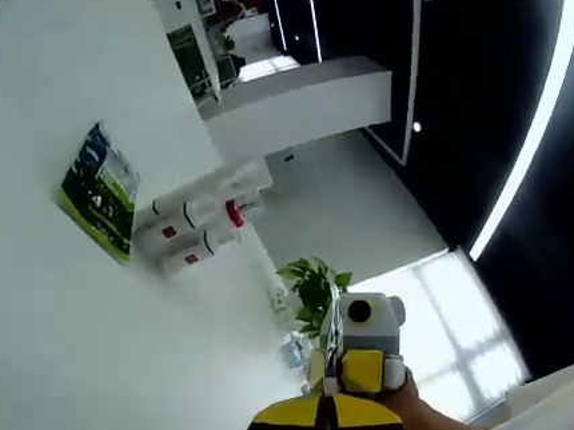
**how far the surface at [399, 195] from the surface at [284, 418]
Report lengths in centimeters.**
Just about 351.9 centimeters.

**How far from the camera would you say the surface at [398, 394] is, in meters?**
Around 0.214 meters.

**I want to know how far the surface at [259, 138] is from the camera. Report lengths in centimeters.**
It's roughly 296.3 centimeters from the lens.

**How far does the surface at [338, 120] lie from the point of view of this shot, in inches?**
It's about 119.5 inches away.

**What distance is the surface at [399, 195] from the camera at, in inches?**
Roughly 129.8 inches.

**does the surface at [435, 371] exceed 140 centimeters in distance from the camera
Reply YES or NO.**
YES

